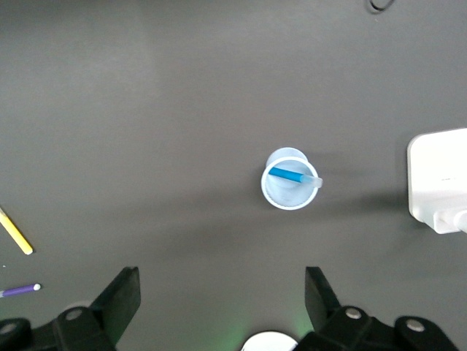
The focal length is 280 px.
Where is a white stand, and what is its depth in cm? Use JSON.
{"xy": [436, 155], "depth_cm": 49.9}
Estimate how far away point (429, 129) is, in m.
0.50
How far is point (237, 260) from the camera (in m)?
0.61
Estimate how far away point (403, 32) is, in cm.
46.3
